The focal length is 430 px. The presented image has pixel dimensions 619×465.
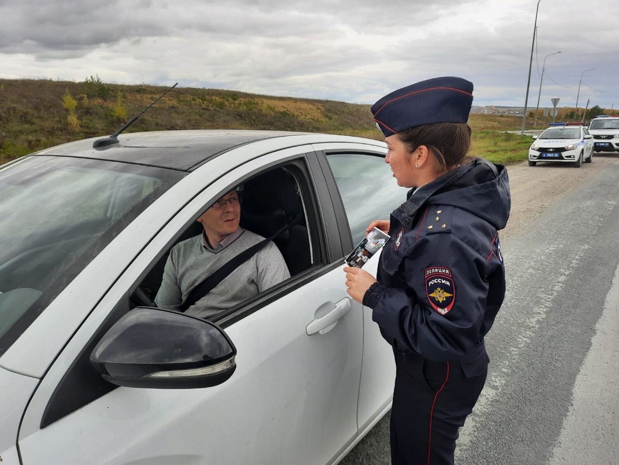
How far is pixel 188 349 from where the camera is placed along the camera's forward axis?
1.00m

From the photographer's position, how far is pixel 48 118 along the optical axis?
2292 centimetres

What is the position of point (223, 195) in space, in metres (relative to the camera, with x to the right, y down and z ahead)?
(-0.29, -0.12, 1.44)

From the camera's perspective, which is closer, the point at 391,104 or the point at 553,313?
the point at 391,104

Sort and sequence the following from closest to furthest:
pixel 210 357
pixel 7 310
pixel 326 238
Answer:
pixel 210 357 < pixel 7 310 < pixel 326 238

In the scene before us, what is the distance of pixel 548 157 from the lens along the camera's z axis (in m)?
14.4

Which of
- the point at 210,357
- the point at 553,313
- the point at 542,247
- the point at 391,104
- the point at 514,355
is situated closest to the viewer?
the point at 210,357

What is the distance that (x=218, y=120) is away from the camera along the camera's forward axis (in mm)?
35406

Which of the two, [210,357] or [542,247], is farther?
[542,247]

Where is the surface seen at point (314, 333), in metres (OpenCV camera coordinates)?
(0.02, 0.36, 1.55)

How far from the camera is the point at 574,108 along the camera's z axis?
72250 millimetres

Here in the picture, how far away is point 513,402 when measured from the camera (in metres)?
2.75

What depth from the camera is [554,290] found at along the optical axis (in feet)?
14.4

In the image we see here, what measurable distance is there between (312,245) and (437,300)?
2.32 ft

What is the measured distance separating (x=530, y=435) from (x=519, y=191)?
869 cm

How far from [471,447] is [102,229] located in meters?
2.22

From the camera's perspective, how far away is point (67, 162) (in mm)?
1820

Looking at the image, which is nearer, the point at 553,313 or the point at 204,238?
the point at 204,238

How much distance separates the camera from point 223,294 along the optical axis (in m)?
1.81

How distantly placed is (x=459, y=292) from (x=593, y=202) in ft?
29.9

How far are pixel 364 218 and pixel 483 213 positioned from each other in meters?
0.89

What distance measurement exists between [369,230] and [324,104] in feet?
215

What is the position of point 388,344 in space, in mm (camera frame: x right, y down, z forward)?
(374, 527, 2049)
